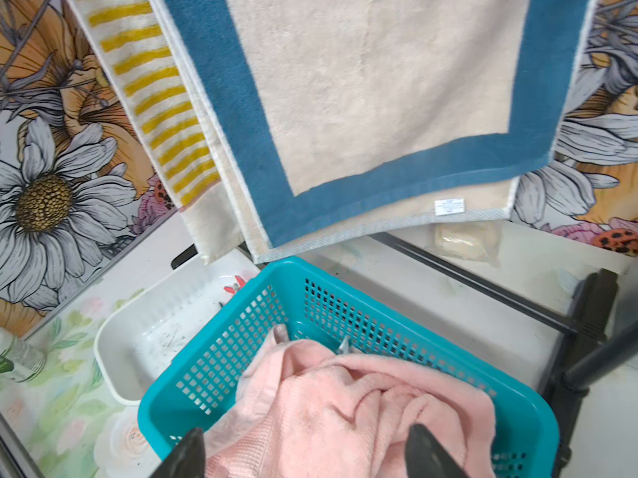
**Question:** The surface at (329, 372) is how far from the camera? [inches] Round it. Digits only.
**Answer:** 13

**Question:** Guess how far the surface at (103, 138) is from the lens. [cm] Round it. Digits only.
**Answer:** 58

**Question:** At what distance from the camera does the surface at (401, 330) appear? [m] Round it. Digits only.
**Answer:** 0.36

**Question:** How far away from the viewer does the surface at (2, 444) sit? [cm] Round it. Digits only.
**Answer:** 39

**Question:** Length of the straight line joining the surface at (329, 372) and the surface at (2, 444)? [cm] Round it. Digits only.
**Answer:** 47

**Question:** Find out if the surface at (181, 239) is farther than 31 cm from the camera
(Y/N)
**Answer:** Y

